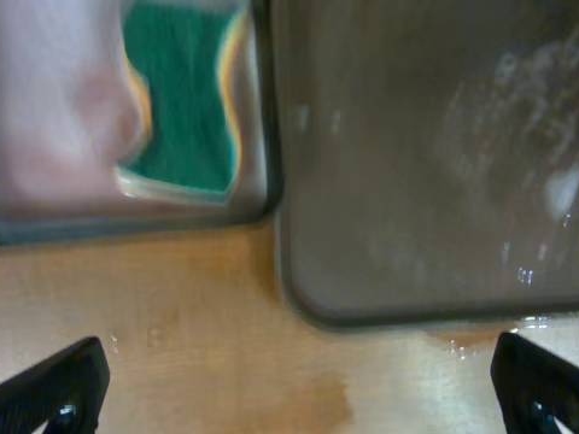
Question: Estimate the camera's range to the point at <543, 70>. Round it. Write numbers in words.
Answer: twenty-nine centimetres

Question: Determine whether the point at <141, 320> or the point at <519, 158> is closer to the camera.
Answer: the point at <141, 320>

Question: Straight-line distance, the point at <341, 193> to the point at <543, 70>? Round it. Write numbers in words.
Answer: nineteen centimetres

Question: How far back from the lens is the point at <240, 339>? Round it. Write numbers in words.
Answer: twenty-six centimetres

